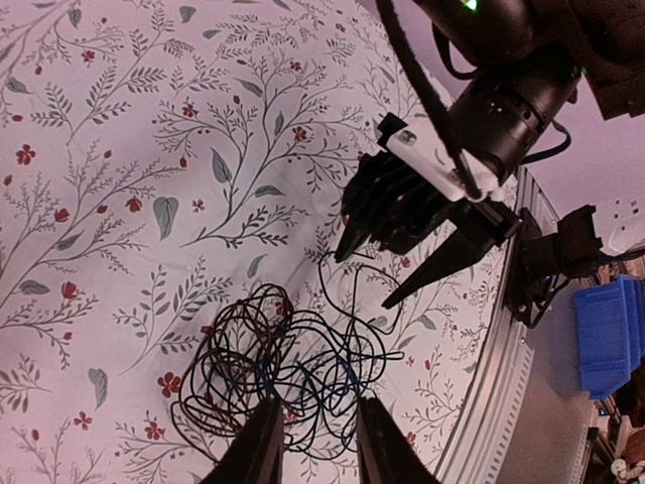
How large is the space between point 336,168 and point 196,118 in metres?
0.14

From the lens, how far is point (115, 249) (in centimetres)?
21.0

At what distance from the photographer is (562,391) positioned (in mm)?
464

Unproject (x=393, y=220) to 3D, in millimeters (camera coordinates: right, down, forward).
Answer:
(26, -6, 117)

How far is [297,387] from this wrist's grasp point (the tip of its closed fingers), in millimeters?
170

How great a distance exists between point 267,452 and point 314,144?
0.29 m

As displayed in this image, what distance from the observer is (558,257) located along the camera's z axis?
0.41m

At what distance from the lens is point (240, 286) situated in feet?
0.82

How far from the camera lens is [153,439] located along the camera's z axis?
18.7 centimetres

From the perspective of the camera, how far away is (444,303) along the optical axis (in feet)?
1.17

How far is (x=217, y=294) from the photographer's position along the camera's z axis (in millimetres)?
240

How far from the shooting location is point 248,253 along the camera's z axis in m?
0.26

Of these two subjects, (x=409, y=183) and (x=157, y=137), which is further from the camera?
(x=157, y=137)

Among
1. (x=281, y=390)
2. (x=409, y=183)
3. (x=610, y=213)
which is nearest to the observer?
(x=409, y=183)

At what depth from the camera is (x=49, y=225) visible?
7.42 inches

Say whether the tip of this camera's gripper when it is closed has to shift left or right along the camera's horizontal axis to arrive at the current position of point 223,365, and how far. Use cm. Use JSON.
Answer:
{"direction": "left", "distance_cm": 6.9}

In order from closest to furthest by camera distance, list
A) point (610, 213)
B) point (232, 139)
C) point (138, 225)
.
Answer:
point (138, 225) → point (232, 139) → point (610, 213)

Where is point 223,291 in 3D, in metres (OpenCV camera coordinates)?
(-0.070, 0.040, 0.243)

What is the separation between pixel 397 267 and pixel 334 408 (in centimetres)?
14.9

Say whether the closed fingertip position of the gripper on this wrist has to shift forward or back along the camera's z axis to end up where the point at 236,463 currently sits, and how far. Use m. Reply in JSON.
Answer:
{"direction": "back", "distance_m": 0.033}

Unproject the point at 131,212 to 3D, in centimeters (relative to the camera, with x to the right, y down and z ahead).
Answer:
(-13.5, -1.8, 22.3)

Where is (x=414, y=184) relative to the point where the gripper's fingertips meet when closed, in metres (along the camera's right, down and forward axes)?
(0.034, -0.071, 0.026)

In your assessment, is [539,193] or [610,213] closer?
[610,213]

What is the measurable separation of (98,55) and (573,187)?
777 millimetres

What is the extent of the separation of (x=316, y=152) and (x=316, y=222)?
0.234 feet

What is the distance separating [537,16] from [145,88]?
11.37 inches

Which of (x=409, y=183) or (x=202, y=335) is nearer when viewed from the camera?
(x=409, y=183)
